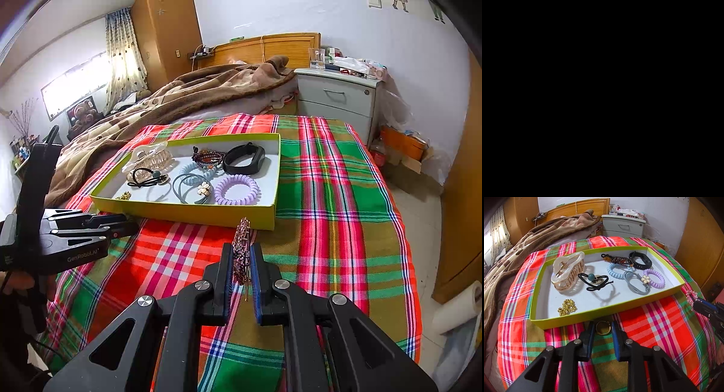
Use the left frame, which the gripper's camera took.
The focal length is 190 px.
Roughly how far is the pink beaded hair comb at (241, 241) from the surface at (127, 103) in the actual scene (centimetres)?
261.1
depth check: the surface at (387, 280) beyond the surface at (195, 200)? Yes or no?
No.
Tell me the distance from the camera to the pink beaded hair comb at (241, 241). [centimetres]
12.5
